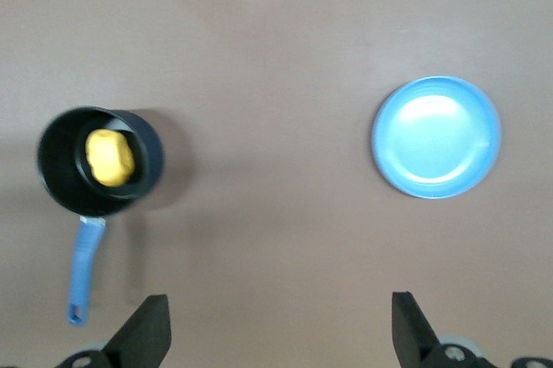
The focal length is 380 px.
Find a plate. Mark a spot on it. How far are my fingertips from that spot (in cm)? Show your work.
Where the fingertips would meet: pixel (281, 299), depth ~ 16.4 cm
Plate: pixel (437, 128), depth ~ 61.5 cm
Forward = object depth - fingertip depth = 61.5 - 16.4 = 45.1 cm
Right of the fingertips ~ 22.5 cm
Down from the fingertips ~ -11.4 cm
Straight-line distance = sqrt(forward**2 + right**2 + down**2) = sqrt(45.1**2 + 22.5**2 + (-11.4)**2) = 51.7 cm
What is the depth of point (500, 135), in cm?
62.0
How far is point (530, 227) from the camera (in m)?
0.639
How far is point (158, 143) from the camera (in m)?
0.630
